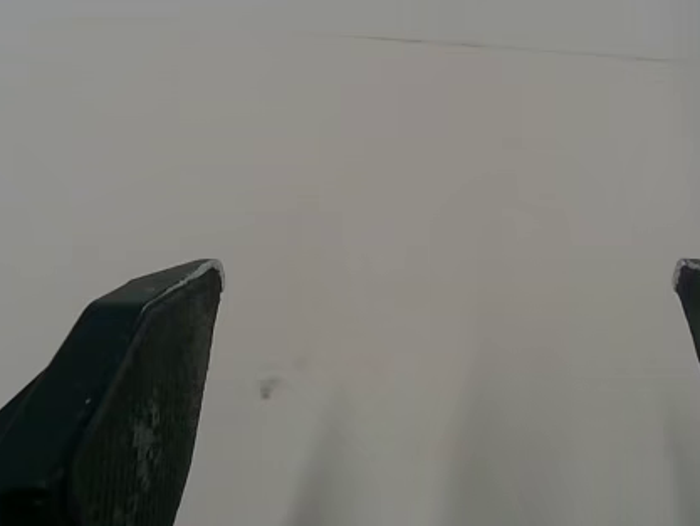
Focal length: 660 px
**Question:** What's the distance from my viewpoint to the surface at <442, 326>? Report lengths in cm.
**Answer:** Roughly 17.2 cm.

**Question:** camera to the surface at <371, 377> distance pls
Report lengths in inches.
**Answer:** Looks like 6.5 in.

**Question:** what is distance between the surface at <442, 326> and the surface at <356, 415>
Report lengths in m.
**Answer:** That's roughly 0.032 m.

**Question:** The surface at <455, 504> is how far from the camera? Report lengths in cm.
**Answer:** The camera is 14.3 cm from the surface at <455, 504>.

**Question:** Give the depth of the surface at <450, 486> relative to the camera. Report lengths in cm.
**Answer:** Depth: 14.6 cm.

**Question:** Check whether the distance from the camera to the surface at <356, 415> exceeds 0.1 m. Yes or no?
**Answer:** Yes.

